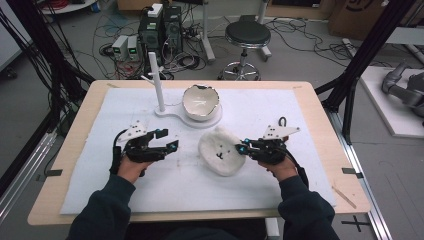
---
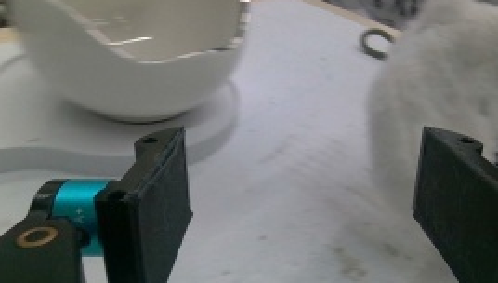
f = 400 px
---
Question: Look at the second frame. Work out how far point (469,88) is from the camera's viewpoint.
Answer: Close to 20.8 centimetres.

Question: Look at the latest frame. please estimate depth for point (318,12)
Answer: Estimated at 59.6 centimetres.

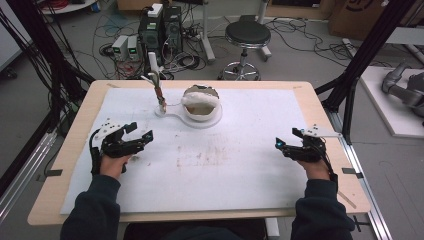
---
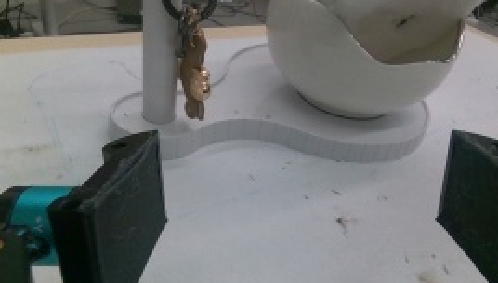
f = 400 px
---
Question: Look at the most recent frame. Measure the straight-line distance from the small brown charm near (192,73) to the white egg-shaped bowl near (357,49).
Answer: Somewhere around 9.5 centimetres.

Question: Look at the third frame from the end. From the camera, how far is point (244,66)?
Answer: 39.1 centimetres or so.

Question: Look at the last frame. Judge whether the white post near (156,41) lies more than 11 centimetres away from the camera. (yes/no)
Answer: Yes

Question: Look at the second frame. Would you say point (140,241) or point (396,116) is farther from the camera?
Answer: Farther: point (396,116)

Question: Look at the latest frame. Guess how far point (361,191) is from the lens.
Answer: Roughly 24.3 centimetres.

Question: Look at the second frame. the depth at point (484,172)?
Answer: Roughly 7.8 centimetres from the viewpoint.

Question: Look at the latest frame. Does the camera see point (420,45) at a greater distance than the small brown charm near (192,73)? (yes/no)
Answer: Yes

